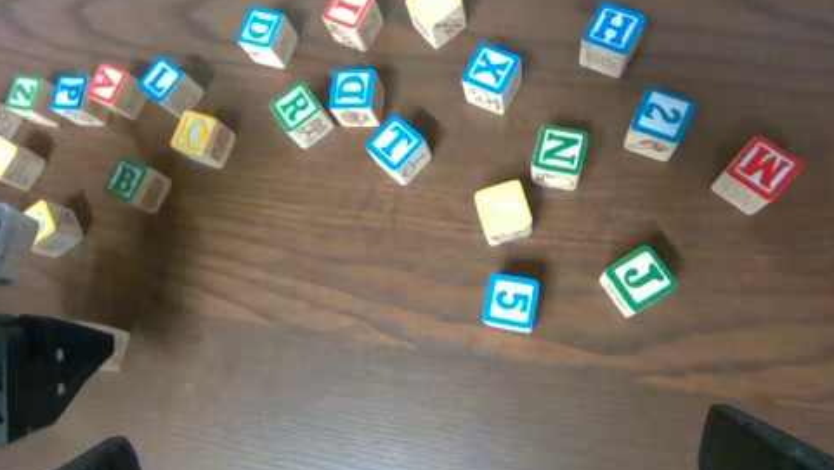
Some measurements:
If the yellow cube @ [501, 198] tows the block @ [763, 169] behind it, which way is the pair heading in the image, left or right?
left
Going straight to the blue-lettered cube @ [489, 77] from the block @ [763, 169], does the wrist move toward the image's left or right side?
left
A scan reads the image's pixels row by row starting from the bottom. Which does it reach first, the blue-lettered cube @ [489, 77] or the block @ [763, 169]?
the block
